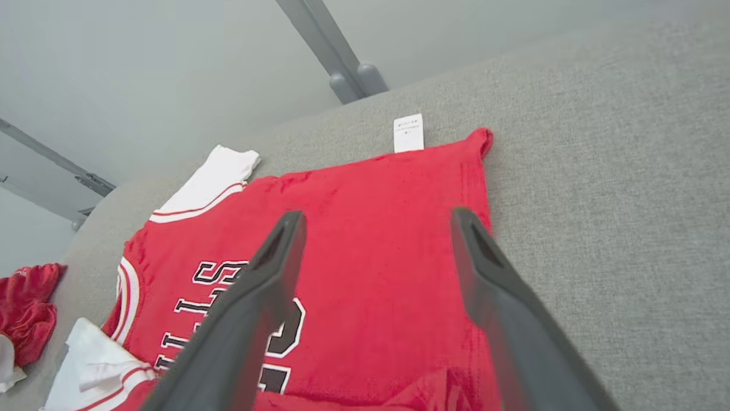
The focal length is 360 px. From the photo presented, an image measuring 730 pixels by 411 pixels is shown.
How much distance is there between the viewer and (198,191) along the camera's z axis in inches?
18.29

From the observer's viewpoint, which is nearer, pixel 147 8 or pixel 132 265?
pixel 132 265

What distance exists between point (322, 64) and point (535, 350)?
0.726 meters

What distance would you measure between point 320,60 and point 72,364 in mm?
598

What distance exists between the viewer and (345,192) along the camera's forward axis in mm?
327

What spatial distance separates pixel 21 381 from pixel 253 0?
0.650 meters

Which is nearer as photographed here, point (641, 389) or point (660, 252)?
point (641, 389)

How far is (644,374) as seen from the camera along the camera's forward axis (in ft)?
0.576

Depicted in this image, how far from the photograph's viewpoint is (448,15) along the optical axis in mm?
587

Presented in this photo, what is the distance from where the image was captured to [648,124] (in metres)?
0.240

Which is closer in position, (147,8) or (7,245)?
(147,8)

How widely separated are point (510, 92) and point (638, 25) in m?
0.120

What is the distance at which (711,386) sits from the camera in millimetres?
162

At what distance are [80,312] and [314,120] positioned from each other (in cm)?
38.2

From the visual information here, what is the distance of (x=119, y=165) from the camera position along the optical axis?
1.147 metres

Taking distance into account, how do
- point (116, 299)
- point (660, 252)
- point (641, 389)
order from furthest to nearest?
point (116, 299), point (660, 252), point (641, 389)

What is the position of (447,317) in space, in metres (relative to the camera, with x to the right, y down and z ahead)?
(0.051, 0.069, 0.228)

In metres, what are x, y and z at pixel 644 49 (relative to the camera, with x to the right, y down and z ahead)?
(0.221, -0.123, 0.278)

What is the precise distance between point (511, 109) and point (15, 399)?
0.660m

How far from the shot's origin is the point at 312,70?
731 millimetres

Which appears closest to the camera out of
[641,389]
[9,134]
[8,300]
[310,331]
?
[641,389]

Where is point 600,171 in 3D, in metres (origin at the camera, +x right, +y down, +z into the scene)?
(0.155, -0.023, 0.237)

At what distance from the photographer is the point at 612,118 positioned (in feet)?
0.835
